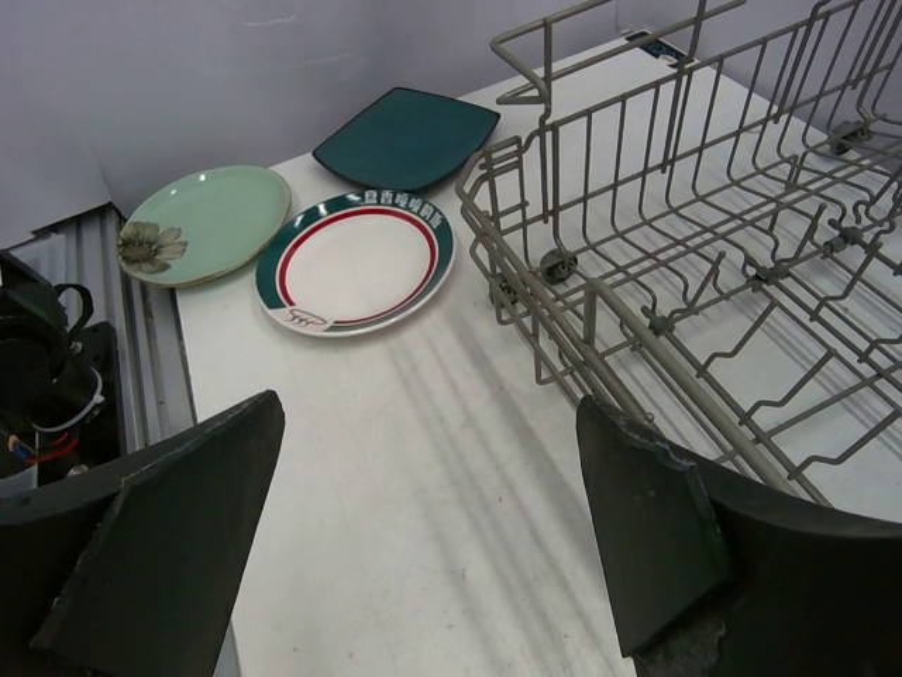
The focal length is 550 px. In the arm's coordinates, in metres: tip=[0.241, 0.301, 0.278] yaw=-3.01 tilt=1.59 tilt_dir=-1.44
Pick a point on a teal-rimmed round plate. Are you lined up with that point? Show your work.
Teal-rimmed round plate: pixel (364, 257)
Going straight down, the gripper lands at: (491, 636)
Error right in the image: about -0.114 m
Error up in the image: about 0.347 m
Image right, in the arm's axes = (cos(yaw), sin(yaw)) = (cos(-3.01), sin(-3.01)) = (-0.991, -0.131)
Image up, in the arm's axes = (-sin(yaw), cos(yaw)) = (0.131, -0.991)
Move = error right * image right + error up * image up = -0.114 * (-0.991, -0.131) + 0.347 * (0.131, -0.991) = (0.158, -0.329) m
Goal = tip + move = (0.241, 0.301) + (0.158, -0.329) = (0.399, -0.028) m
Length of the move = sqrt(0.158^2 + (-0.329)^2) = 0.365 m
Lined up (within 0.02 m)? 0.365 >= 0.02, so no
